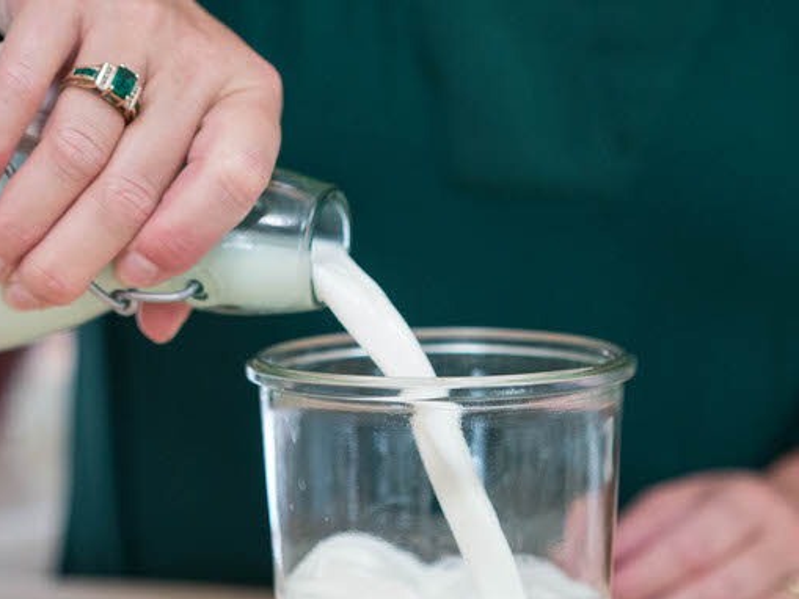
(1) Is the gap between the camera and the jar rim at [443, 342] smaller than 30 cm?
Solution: No.
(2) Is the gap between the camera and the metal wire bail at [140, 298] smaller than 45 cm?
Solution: No.
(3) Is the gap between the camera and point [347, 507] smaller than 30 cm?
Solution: No.
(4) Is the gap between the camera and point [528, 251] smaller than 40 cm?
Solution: No.
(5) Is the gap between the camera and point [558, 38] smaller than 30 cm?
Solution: No.
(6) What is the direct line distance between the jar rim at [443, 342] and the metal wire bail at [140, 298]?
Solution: 9.3 cm.
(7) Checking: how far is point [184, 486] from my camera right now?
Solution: 91.5 cm.
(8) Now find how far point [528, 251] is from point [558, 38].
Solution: 8.4 cm.
